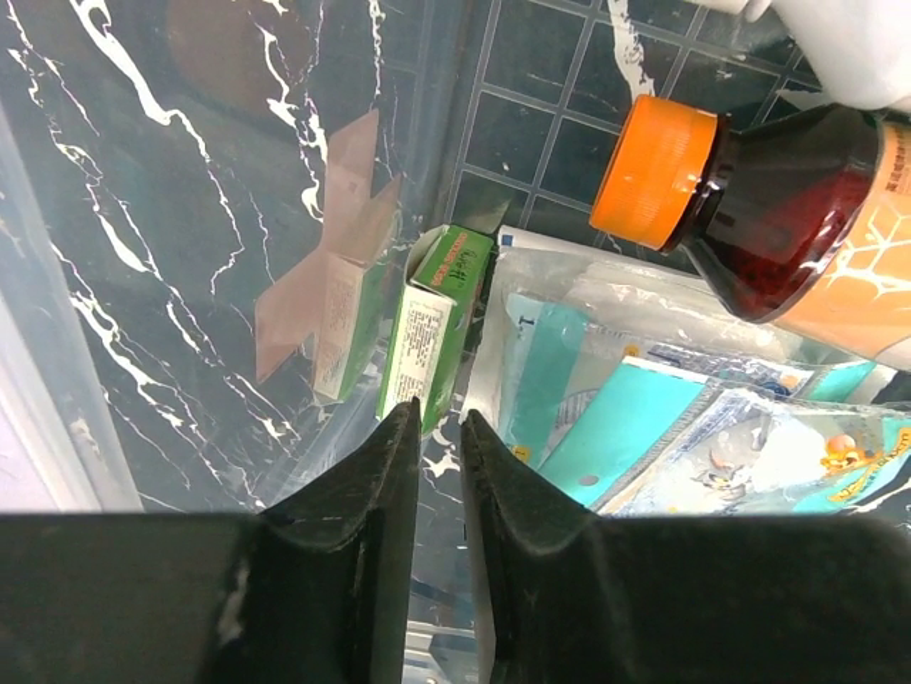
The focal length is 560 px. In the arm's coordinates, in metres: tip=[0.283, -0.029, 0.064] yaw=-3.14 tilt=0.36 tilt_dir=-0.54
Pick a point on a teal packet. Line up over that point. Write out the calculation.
Teal packet: at (669, 441)
Spot straight below the gripper: (460, 368)
Error right in the image ≈ 0.058 m
Error up in the image ≈ 0.008 m (measured parallel to the ground, though from here the point appears below the landing spot)
Image right, in the arm's axes = (cos(yaw), sin(yaw)) = (cos(-3.14), sin(-3.14)) = (-1.000, -0.002)
Image up, in the arm's axes = (-sin(yaw), cos(yaw)) = (0.002, -1.000)
Move = error right × image right + error up × image up = 0.058 × (-1.000, -0.002) + 0.008 × (0.002, -1.000) = (-0.058, -0.008) m
Goal = tip + move = (0.283, -0.029) + (-0.058, -0.008) = (0.225, -0.037) m
Distance to move = √((-0.058)² + (-0.008)²) = 0.059 m
Lined up before moving (within 0.02 m)? 0.059 ≥ 0.02, so no
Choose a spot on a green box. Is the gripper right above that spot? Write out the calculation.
Green box: at (447, 262)
Spot straight below the gripper: (460, 368)
Error right in the image ≈ -0.006 m
Error up in the image ≈ 0.031 m
Image right, in the arm's axes = (cos(yaw), sin(yaw)) = (cos(-3.14), sin(-3.14)) = (-1.000, -0.002)
Image up, in the arm's axes = (-sin(yaw), cos(yaw)) = (0.002, -1.000)
Move = error right × image right + error up × image up = -0.006 × (-1.000, -0.002) + 0.031 × (0.002, -1.000) = (0.006, -0.031) m
Goal = tip + move = (0.283, -0.029) + (0.006, -0.031) = (0.289, -0.060) m
Distance to move = √(0.006² + (-0.031)²) = 0.032 m
Lined up (within 0.02 m)? 0.032 ≥ 0.02, so no
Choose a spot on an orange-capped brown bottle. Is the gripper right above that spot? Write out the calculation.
Orange-capped brown bottle: at (789, 210)
Spot straight below the gripper: (460, 368)
Error right in the image ≈ 0.064 m
Error up in the image ≈ 0.066 m
Image right, in the arm's axes = (cos(yaw), sin(yaw)) = (cos(-3.14), sin(-3.14)) = (-1.000, -0.002)
Image up, in the arm's axes = (-sin(yaw), cos(yaw)) = (0.002, -1.000)
Move = error right × image right + error up × image up = 0.064 × (-1.000, -0.002) + 0.066 × (0.002, -1.000) = (-0.064, -0.066) m
Goal = tip + move = (0.283, -0.029) + (-0.064, -0.066) = (0.219, -0.095) m
Distance to move = √((-0.064)² + (-0.066)²) = 0.092 m
Lined up (within 0.02 m)? 0.092 ≥ 0.02, so no
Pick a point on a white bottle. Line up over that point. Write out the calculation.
White bottle: at (856, 42)
Spot straight below the gripper: (460, 368)
Error right in the image ≈ 0.063 m
Error up in the image ≈ 0.093 m
Image right, in the arm's axes = (cos(yaw), sin(yaw)) = (cos(-3.14), sin(-3.14)) = (-1.000, -0.002)
Image up, in the arm's axes = (-sin(yaw), cos(yaw)) = (0.002, -1.000)
Move = error right × image right + error up × image up = 0.063 × (-1.000, -0.002) + 0.093 × (0.002, -1.000) = (-0.063, -0.093) m
Goal = tip + move = (0.283, -0.029) + (-0.063, -0.093) = (0.220, -0.122) m
Distance to move = √((-0.063)² + (-0.093)²) = 0.112 m
Lined up before moving (within 0.02 m)? 0.112 ≥ 0.02, so no
